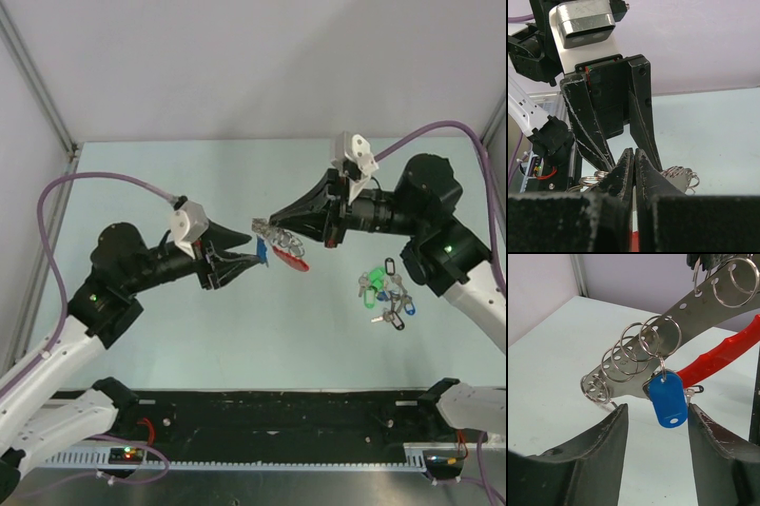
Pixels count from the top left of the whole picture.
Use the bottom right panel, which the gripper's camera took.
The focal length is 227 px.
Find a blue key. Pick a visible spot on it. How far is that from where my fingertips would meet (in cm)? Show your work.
Where the fingertips would meet: pixel (657, 409), depth ≈ 14.9 cm
Blue key: pixel (669, 399), depth ≈ 15.3 cm
Forward = object depth - fingertip depth = 15.3 - 14.9 = 0.4 cm
Right of the fingertips ≈ 0.7 cm
Down from the fingertips ≈ -0.6 cm
Distance = √(forward² + right² + down²) = √(0.4² + 0.7² + (-0.6)²) = 1.0 cm
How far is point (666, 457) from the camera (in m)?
0.456
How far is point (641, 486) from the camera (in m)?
0.417
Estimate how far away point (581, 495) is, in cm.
6.2
